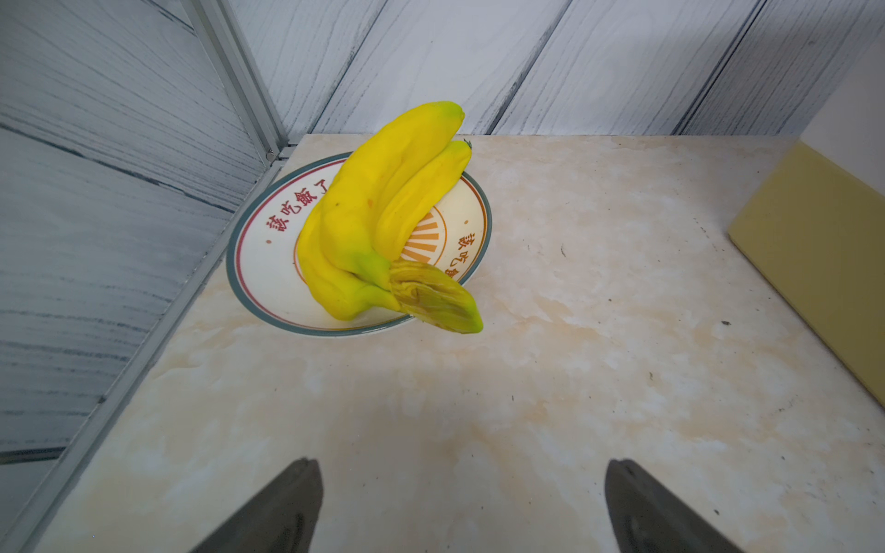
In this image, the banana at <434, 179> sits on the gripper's left.
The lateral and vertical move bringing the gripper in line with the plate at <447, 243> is 0.4 cm left and 1.0 cm up.
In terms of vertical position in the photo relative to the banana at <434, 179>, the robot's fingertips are further down.
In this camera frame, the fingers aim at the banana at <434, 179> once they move up.
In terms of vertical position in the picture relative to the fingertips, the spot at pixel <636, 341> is further up.
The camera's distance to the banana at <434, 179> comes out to 24.5 cm.
